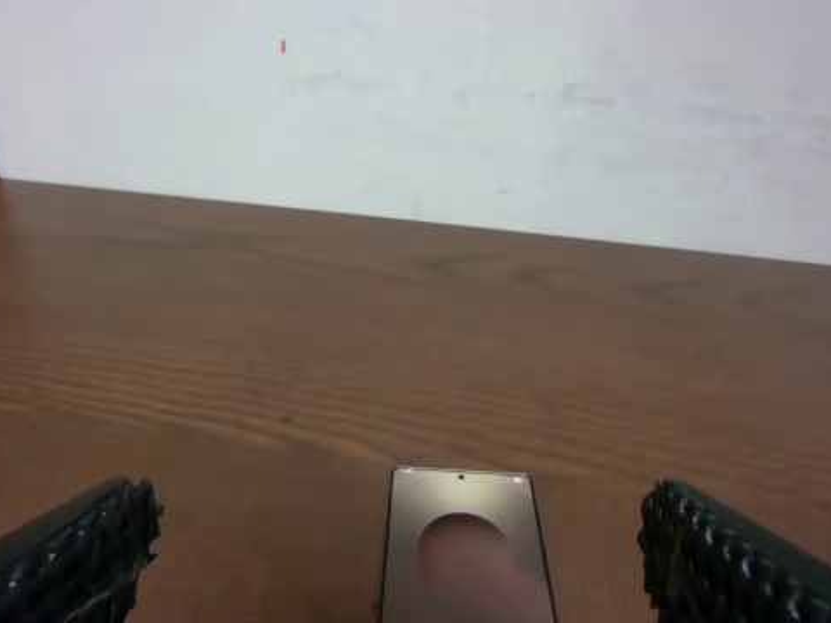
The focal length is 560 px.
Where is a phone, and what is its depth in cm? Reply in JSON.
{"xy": [463, 573], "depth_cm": 26.4}
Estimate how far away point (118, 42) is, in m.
0.559
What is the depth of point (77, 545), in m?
0.076
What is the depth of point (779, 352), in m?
0.441
